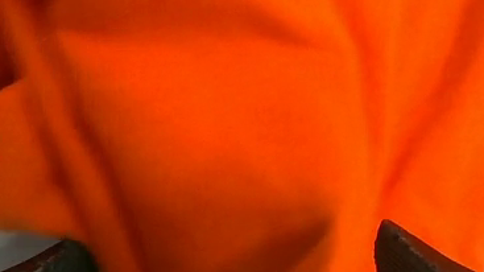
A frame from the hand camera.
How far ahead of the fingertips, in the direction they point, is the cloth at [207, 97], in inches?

0.7

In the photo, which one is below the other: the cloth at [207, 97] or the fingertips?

the fingertips

